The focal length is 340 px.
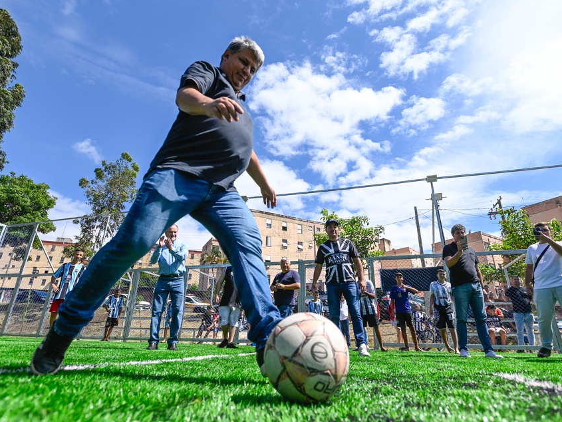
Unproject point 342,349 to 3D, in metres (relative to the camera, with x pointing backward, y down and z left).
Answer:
(-1.60, 0.65, -0.29)

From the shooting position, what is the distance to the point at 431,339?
491 inches

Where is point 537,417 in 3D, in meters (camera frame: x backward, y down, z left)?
(-1.17, 0.71, -0.88)

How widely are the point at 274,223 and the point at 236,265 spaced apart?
5263cm

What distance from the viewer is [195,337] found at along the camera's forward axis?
10.9m

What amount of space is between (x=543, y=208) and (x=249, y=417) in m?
53.6

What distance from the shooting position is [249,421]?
3.71 feet

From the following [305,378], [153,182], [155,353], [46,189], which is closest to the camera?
[305,378]

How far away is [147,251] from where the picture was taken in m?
2.10

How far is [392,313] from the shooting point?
408 inches

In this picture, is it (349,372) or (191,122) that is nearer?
(191,122)

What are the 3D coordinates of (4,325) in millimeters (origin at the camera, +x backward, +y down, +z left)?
(-11248, 3874, 9357)

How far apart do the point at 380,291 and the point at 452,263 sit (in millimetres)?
5549

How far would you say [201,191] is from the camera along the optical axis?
2099 millimetres

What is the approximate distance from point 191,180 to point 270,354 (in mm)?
1105

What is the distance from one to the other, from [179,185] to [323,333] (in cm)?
117

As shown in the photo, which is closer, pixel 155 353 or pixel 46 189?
pixel 155 353

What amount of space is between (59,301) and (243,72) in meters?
8.30

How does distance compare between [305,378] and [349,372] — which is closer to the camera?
[305,378]

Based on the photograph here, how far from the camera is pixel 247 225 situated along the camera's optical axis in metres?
2.23

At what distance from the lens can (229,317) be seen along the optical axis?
8.08 meters

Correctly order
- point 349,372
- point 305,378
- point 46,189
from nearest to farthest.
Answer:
1. point 305,378
2. point 349,372
3. point 46,189

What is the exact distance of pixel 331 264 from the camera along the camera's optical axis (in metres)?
6.06
